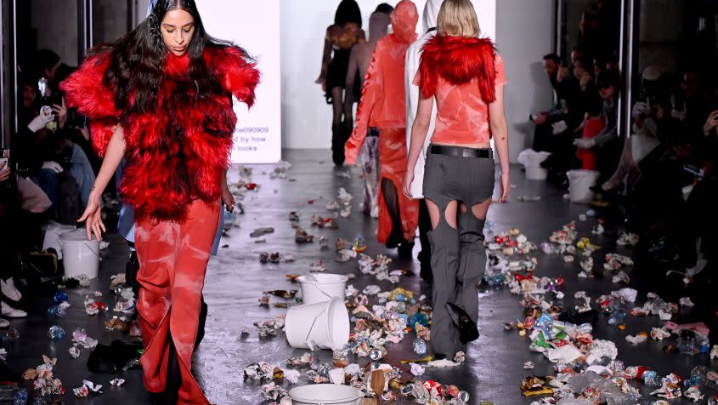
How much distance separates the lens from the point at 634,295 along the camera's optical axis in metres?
6.10

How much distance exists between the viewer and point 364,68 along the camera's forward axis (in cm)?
1140

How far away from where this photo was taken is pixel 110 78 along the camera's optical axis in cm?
381

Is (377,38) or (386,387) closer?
(386,387)

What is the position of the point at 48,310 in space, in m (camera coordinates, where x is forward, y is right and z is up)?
(5.86, -1.67, -0.58)

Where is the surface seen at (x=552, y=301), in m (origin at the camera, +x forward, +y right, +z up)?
(6.17, 1.10, -0.56)

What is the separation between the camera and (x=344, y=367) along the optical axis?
184 inches

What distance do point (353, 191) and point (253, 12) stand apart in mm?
5074

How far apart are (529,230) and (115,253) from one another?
3303 millimetres

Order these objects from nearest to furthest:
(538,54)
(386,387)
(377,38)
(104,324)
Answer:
(386,387) < (104,324) < (377,38) < (538,54)

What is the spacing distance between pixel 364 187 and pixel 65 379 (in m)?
5.33

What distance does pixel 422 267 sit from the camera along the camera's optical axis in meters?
6.75

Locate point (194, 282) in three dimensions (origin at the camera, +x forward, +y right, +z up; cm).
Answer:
(388, -59, -29)

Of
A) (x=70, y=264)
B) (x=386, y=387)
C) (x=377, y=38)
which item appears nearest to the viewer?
(x=386, y=387)

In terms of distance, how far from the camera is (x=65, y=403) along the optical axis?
421 cm

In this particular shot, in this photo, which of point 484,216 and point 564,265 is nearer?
point 484,216

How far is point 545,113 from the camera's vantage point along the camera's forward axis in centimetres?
1380

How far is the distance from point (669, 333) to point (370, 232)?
359 centimetres

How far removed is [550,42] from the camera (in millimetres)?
15458

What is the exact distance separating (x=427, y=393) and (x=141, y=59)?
165 centimetres

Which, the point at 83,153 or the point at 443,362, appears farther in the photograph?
the point at 83,153

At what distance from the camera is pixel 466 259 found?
4.94 metres

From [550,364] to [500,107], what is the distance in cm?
115
